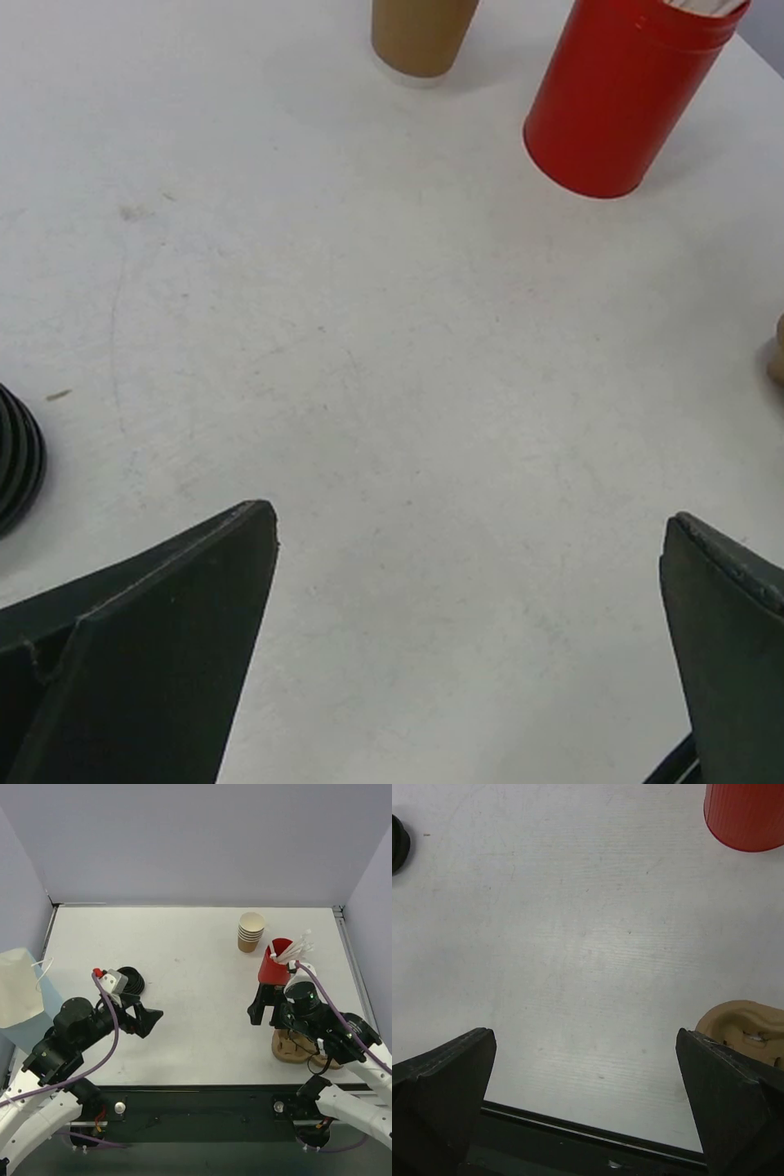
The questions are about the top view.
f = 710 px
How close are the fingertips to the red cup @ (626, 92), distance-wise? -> 16.3 in
